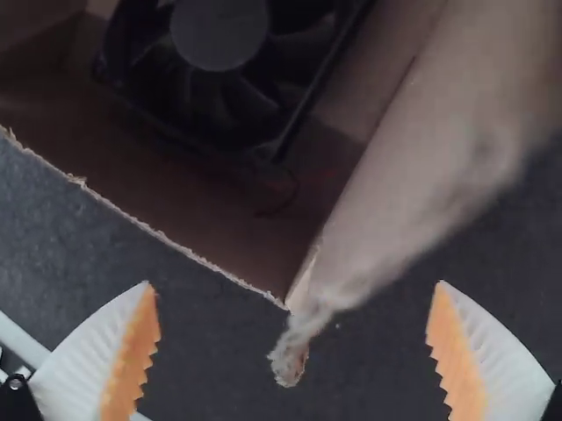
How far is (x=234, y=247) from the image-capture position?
0.156 meters

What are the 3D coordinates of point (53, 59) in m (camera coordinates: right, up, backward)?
(-0.121, 0.084, -0.208)

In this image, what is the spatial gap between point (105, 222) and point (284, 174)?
10.3cm

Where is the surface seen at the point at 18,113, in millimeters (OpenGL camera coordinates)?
(-104, 42, -155)

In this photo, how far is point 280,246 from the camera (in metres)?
0.175

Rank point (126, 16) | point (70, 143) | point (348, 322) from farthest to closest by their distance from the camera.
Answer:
point (348, 322)
point (126, 16)
point (70, 143)

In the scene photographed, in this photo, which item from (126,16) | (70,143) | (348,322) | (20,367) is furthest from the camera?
(20,367)

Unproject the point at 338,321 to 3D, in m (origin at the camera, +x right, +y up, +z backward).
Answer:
(0.025, -0.049, -0.234)

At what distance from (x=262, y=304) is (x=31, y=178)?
0.511ft

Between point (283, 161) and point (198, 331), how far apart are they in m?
0.105

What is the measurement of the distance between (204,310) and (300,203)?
80 mm

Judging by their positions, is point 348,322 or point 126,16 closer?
point 126,16

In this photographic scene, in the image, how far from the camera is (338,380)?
0.244 meters

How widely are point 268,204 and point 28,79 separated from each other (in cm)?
13.0

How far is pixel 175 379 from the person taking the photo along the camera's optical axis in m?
0.267

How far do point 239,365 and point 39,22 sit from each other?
0.210 m

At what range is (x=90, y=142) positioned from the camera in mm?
167

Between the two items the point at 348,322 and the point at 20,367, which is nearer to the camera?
the point at 348,322

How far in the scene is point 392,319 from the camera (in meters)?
0.228

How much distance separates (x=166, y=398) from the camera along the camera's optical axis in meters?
0.273

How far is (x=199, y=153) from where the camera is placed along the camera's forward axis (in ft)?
0.694

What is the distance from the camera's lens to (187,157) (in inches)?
8.11

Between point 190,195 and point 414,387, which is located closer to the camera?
point 190,195
